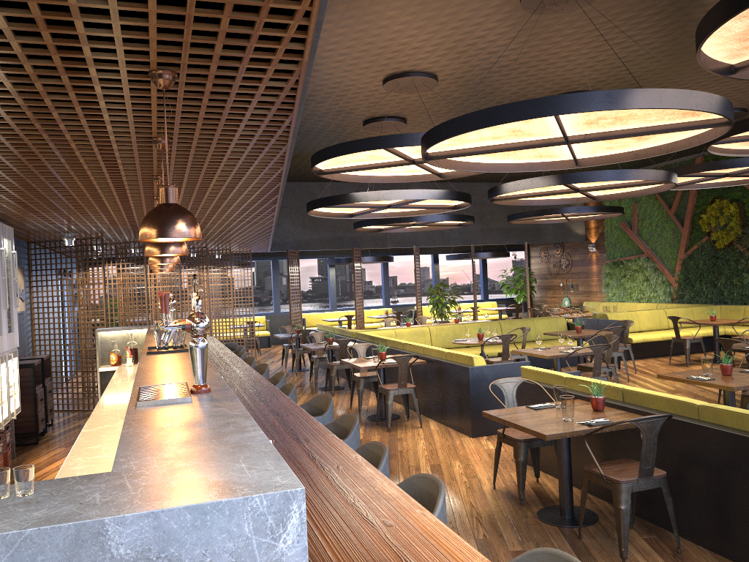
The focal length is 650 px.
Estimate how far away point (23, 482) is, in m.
1.390
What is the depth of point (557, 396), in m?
4.972
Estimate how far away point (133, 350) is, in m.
7.871
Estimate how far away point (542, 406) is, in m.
5.147
